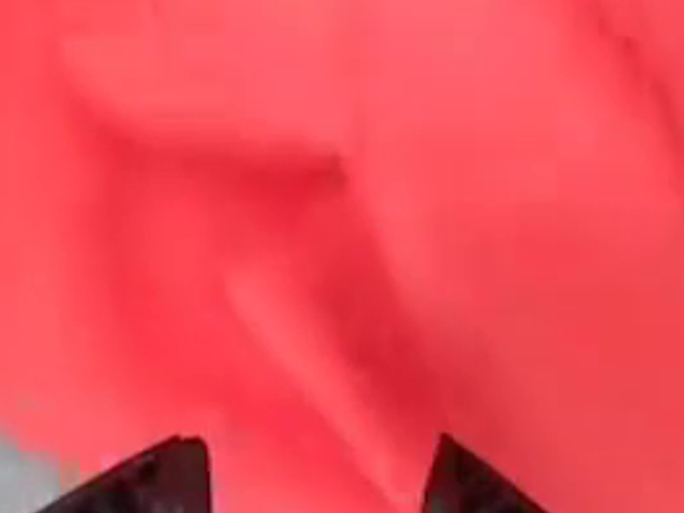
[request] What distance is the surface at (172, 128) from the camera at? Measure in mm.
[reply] About 168 millimeters.
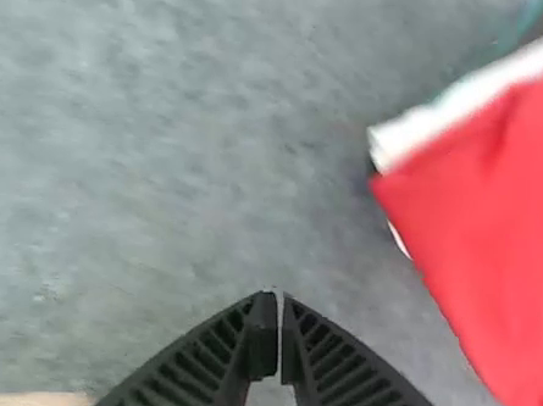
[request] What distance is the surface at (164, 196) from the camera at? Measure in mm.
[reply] About 254 millimeters.
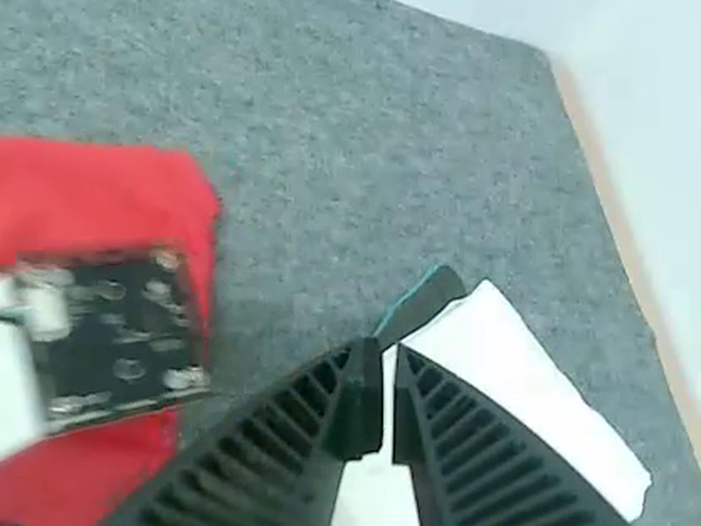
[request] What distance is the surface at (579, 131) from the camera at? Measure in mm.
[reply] About 667 millimeters.
